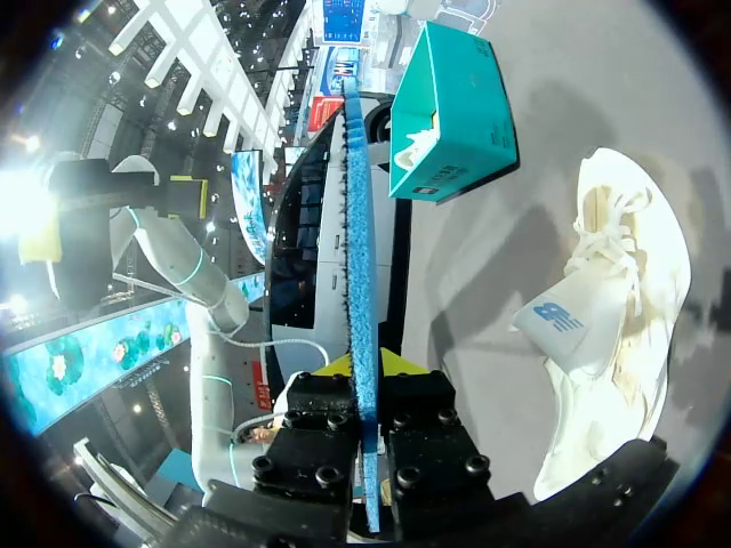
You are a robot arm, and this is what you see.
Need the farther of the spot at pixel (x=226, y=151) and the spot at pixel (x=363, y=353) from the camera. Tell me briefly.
The spot at pixel (x=226, y=151) is more distant.

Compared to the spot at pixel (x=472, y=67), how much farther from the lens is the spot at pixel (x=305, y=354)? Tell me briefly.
Roughly 2.27 metres.

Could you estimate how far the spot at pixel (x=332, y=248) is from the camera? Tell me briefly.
2.51 metres, roughly.

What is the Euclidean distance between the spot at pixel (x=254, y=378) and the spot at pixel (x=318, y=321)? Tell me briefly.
Close to 5.41 metres.

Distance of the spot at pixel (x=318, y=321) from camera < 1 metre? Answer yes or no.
no

